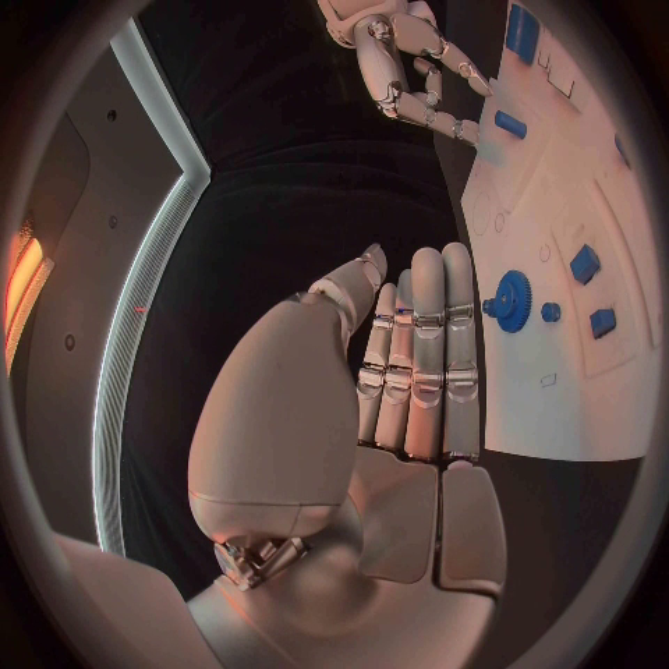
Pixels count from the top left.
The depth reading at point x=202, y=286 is 856 millimeters.
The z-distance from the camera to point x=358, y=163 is 797 millimeters.
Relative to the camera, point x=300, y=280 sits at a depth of 705 millimeters.
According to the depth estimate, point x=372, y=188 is 734 millimeters from the camera.
